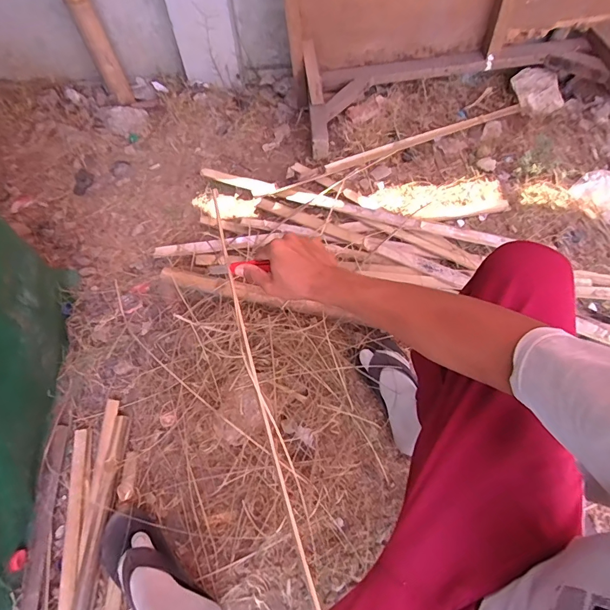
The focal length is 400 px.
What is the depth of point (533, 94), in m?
1.248
